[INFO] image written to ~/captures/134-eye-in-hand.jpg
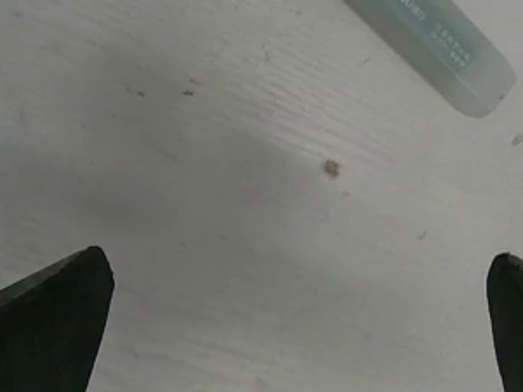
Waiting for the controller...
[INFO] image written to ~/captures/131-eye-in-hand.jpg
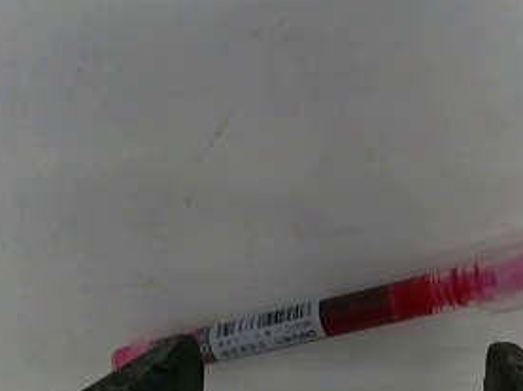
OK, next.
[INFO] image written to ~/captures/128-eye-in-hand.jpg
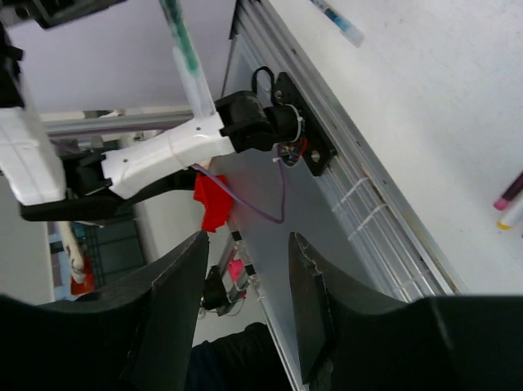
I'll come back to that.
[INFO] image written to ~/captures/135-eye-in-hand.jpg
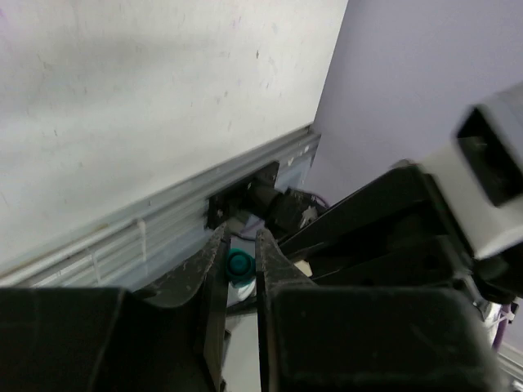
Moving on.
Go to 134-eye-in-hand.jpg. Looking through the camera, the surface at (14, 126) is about 22.2 cm away.
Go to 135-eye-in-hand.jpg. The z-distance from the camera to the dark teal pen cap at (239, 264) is 13.1 cm.
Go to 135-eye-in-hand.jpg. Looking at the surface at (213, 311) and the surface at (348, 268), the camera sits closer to the surface at (213, 311).
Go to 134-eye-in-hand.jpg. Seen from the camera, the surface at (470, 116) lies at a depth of 24.6 cm.
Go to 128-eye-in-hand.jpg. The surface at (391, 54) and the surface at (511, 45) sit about 12.8 cm from each other.
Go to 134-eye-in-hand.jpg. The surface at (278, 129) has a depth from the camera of 23.5 cm.
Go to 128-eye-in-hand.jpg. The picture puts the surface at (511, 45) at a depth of 27.1 cm.
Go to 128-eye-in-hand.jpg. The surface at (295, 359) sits 79.6 cm from the camera.
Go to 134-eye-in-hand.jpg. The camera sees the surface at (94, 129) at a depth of 22.6 cm.
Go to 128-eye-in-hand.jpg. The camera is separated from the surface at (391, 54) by 37.6 cm.
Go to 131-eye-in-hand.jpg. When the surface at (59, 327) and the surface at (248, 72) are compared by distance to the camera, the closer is the surface at (248, 72).
